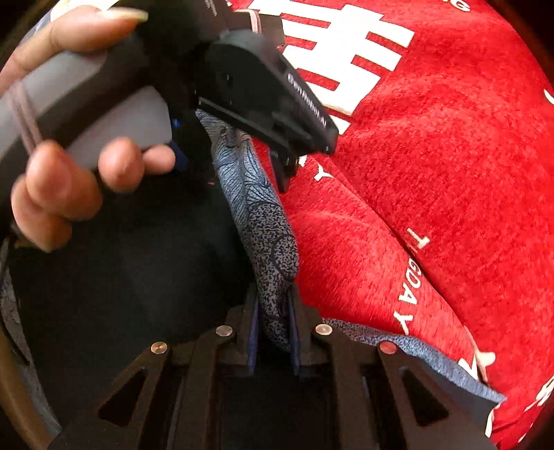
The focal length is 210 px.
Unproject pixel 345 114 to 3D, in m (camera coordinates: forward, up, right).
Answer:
(0.259, 0.175, 0.105)

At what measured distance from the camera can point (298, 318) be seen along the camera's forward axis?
3.40 inches

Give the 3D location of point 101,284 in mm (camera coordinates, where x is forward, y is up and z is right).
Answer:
(128, -39, -137)

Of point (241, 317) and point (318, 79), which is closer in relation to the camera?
point (241, 317)

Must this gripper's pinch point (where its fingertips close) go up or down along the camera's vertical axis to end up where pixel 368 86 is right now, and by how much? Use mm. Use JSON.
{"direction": "up", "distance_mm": 246}

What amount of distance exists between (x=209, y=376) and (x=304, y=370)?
0.033 metres

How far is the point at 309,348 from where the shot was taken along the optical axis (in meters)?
0.071

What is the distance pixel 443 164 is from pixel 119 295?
343 millimetres

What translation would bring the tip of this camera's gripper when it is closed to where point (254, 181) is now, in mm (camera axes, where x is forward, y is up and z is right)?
(16, 75, -14)

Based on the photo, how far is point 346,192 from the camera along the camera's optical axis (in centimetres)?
29.0

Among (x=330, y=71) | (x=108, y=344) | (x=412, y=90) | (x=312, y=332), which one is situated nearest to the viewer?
(x=312, y=332)

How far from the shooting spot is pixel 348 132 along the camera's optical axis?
10.45 inches

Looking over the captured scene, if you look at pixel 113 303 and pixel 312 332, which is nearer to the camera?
pixel 312 332

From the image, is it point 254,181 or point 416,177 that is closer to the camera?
point 254,181

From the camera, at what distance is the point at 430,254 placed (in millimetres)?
223

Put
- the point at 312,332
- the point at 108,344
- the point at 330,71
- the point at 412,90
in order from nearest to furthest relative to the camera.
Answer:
the point at 312,332 → the point at 108,344 → the point at 412,90 → the point at 330,71

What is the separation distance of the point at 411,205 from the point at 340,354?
0.237m

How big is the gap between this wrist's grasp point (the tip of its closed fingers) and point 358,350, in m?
0.069

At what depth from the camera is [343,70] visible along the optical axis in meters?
0.232

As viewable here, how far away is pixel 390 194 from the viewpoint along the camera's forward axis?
0.247 meters

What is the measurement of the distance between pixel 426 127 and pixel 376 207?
5.28 inches

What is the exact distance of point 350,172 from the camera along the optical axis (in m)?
0.288

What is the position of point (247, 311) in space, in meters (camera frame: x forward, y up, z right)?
(0.092, -0.034, -0.011)

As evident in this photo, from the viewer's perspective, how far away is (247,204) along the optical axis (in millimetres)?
143

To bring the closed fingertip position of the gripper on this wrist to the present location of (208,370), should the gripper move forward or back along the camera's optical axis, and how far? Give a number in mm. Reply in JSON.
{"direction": "back", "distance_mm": 74}

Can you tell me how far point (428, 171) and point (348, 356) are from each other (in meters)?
0.237

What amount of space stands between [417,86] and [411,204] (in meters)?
0.162
